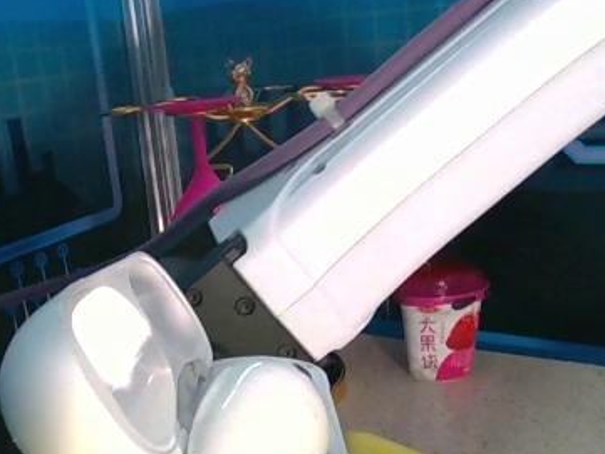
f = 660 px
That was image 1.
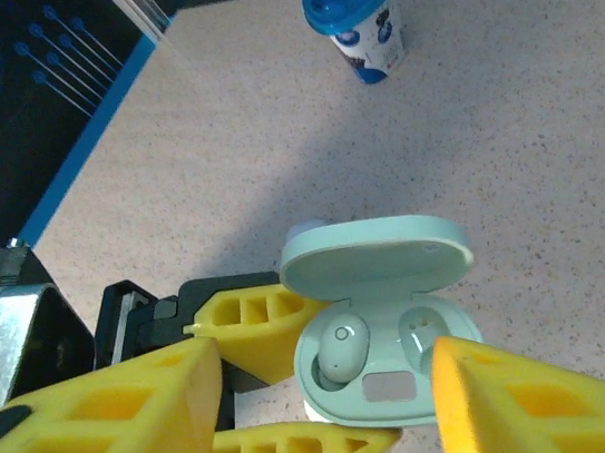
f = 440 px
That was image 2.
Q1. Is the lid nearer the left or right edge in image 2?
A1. right

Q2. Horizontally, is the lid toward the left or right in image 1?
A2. left

